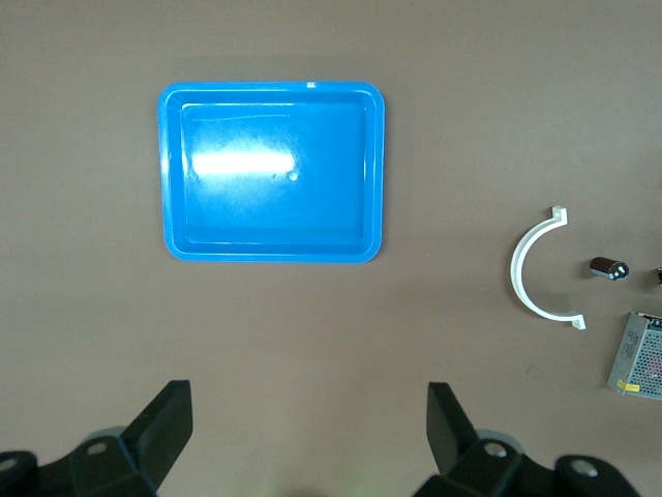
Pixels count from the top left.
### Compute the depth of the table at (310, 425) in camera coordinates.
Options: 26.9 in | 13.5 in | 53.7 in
26.9 in

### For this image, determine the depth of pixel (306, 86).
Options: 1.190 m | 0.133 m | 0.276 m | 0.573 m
0.573 m

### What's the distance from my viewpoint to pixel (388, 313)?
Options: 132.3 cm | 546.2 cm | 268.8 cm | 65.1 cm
65.1 cm

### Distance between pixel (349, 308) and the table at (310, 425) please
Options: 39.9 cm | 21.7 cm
21.7 cm

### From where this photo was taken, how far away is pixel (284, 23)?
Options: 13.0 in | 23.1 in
23.1 in

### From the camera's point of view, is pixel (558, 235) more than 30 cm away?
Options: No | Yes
Yes

